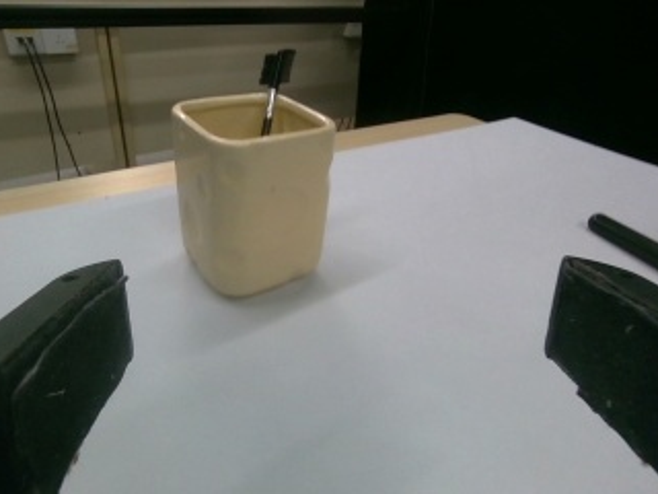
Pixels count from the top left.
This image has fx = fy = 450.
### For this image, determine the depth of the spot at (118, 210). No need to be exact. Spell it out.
thirty-six centimetres

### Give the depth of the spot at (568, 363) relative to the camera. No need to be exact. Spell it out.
nine centimetres

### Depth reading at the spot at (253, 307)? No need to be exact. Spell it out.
twenty-eight centimetres

